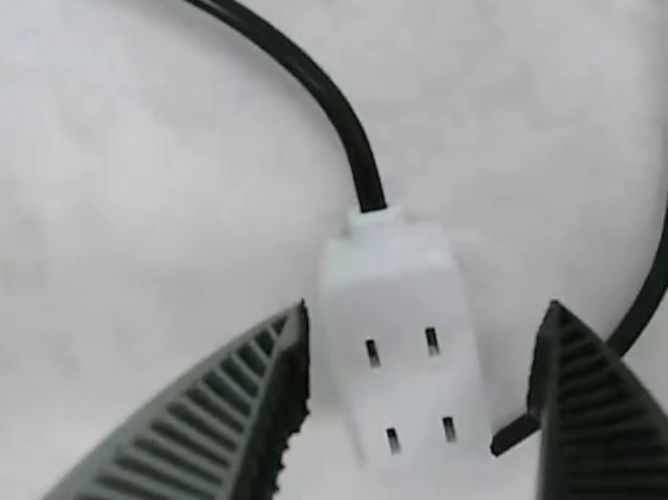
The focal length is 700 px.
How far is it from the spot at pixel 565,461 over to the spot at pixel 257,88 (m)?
0.091
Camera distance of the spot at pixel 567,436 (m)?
0.095
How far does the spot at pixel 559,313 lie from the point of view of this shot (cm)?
12.3
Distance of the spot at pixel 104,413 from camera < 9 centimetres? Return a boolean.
False
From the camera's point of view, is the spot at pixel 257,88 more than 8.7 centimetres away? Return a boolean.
True
